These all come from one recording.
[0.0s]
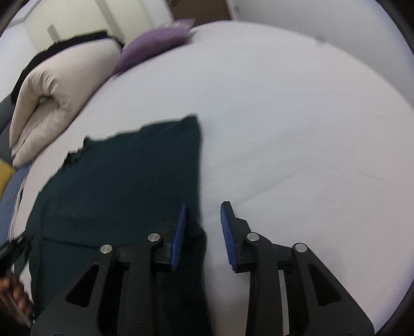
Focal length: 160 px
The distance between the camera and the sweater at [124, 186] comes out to 6.5 inches.
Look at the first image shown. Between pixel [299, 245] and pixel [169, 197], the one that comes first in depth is pixel [299, 245].
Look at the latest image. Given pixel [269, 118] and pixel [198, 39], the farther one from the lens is pixel [198, 39].
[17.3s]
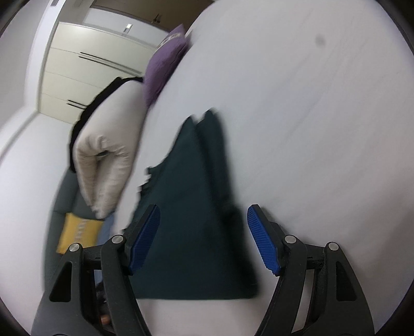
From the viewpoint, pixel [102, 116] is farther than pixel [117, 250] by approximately 21.2 inches.
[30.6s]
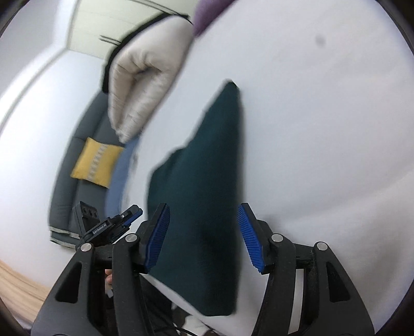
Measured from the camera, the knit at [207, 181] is 8.0 inches away.
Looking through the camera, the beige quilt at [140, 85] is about 30.0 inches away.
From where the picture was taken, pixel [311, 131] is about 5.1 inches away.
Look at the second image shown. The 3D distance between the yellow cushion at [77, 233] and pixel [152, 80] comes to 48.9 inches.
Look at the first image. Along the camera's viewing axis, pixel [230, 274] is 3.8 inches out.
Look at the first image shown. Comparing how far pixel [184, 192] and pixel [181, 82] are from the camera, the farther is pixel [181, 82].
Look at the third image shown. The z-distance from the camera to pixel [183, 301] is 8.1 inches.
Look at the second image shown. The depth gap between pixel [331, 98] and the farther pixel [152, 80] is 21.2 inches.
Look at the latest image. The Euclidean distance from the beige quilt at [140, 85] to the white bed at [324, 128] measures 35.9 inches.
